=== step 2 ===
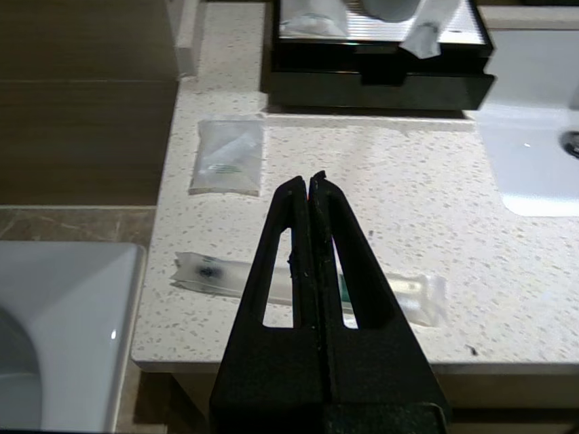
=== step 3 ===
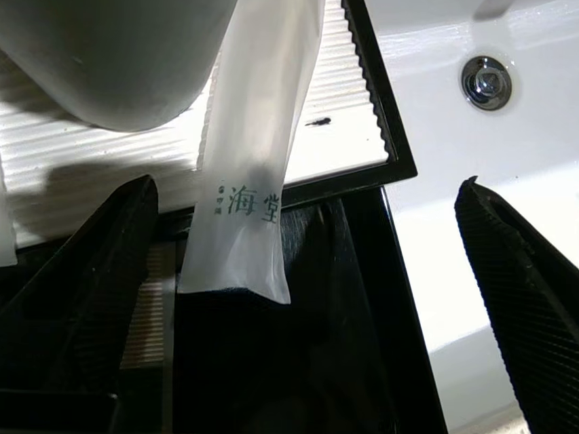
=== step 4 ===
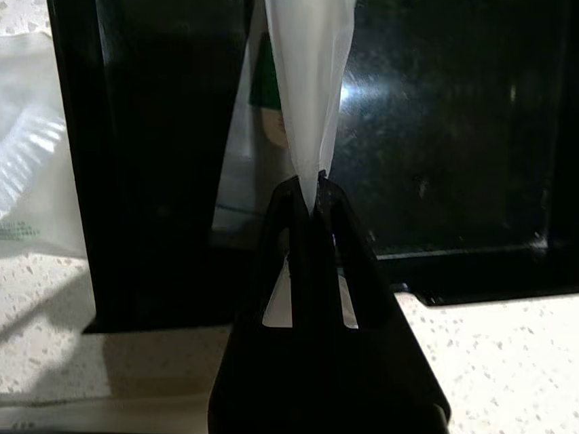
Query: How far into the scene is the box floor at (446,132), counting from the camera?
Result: 19.4 cm.
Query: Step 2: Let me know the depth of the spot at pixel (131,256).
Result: 61.8 cm.
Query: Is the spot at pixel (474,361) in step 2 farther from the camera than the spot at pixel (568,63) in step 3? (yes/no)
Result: No.
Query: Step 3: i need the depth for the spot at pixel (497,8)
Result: 42.5 cm.
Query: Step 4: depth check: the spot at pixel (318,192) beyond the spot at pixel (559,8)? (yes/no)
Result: No.
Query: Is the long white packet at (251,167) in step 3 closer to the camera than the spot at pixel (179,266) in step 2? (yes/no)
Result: Yes.
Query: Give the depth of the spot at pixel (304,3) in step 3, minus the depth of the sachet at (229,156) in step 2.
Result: -23.7 cm.
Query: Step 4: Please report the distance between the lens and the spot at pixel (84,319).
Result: 20.1 cm.
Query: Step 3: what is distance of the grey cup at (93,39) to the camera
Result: 8.1 cm.
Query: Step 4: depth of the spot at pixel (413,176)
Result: 19.8 cm.
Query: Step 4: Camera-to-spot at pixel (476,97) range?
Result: 19.1 cm.
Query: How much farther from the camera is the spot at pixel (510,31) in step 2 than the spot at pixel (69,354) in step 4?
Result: 37.7 cm.
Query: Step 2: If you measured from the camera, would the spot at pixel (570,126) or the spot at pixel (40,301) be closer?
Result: The spot at pixel (40,301).
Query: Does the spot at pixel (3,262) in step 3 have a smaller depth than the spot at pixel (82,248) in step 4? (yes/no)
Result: Yes.
